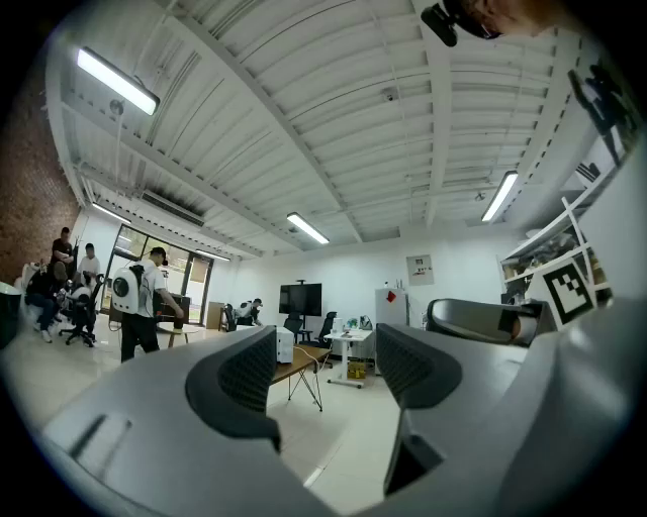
the point at <264, 320> camera range	3.99 m
the point at <340, 260> camera range	4.03 m
the point at <377, 253> camera range	3.73 m
the point at <351, 271> camera range	3.81 m
the point at <387, 344> camera range	0.07 m
the point at <331, 267> camera range	4.04 m
lens-to-point at <339, 261> distance	4.03 m
